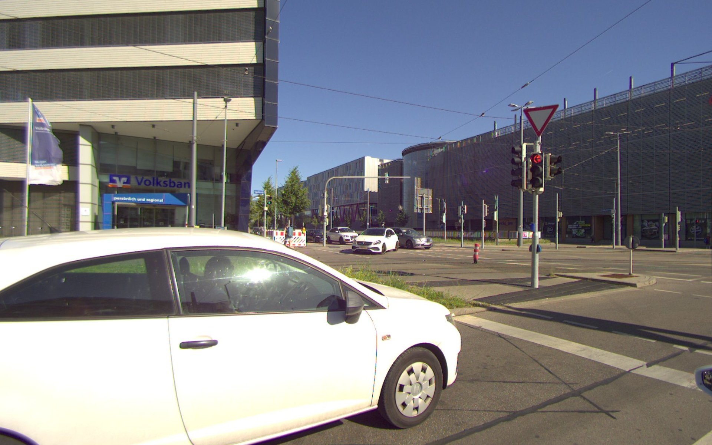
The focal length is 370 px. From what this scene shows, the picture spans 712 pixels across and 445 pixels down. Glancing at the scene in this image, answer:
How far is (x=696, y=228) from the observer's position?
50.1 metres

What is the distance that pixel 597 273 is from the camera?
34.5ft

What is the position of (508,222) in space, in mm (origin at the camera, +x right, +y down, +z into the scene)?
(31777, -595, 77219)

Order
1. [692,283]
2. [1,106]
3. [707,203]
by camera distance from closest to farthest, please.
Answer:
[692,283] → [1,106] → [707,203]

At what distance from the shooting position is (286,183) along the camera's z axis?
118 feet

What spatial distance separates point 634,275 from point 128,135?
34323 millimetres

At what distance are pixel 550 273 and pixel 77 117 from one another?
3098cm

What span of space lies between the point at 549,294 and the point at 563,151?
68727 mm

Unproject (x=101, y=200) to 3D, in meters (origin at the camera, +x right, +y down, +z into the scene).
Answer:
(-18.83, -1.75, 26.66)

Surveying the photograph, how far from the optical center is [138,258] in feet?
6.47

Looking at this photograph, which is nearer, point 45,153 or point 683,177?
point 45,153

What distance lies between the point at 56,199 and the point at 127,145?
679 centimetres

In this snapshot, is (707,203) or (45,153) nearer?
(45,153)

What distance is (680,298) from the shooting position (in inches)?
302

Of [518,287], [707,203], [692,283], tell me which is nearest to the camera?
[518,287]

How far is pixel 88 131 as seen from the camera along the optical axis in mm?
26784

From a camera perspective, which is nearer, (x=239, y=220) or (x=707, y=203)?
(x=239, y=220)

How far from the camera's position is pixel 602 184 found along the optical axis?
198 feet

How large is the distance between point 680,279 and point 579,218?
6139cm

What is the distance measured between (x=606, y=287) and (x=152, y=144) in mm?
32956

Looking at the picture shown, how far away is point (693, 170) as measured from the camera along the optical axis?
5000cm

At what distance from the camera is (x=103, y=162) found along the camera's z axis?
32.0 m

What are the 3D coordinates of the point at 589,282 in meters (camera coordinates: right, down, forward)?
(5.99, 1.44, 9.49)
